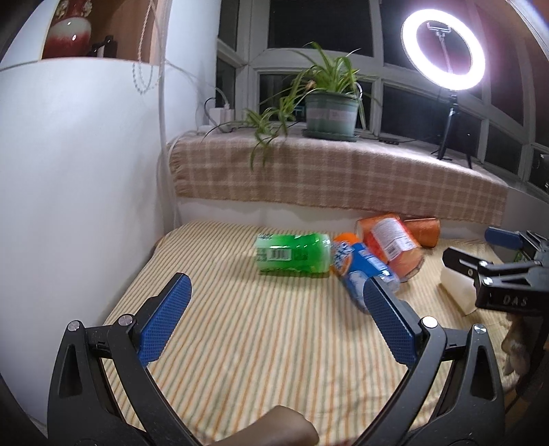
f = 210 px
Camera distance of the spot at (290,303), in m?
approx. 0.29 metres
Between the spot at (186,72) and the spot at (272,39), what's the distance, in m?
approx. 0.77 metres
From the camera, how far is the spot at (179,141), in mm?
approx. 433 millimetres
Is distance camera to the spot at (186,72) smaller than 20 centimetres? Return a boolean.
false
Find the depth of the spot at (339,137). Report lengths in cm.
approx. 45 centimetres
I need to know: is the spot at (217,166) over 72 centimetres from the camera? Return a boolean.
false
